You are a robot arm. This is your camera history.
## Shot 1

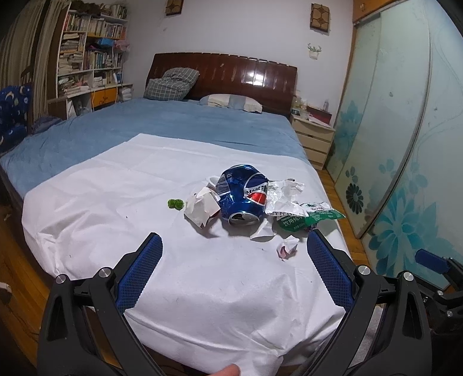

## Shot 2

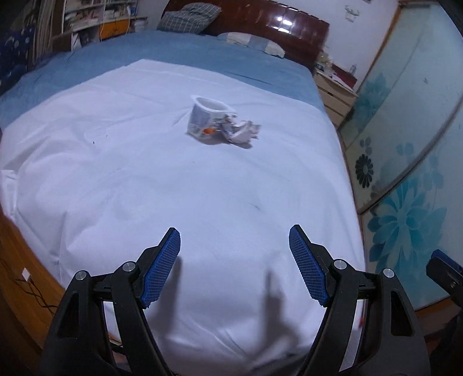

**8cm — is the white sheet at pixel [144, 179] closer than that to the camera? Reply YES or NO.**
NO

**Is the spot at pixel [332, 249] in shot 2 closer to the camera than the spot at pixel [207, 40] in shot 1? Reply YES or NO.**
YES

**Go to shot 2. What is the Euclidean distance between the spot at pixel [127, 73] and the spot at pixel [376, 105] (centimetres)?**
176.3cm

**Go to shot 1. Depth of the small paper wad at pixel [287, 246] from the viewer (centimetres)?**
29.3cm

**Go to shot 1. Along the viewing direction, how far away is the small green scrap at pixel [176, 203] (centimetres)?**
36.6cm

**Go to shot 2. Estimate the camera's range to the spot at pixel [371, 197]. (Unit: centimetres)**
93.0cm

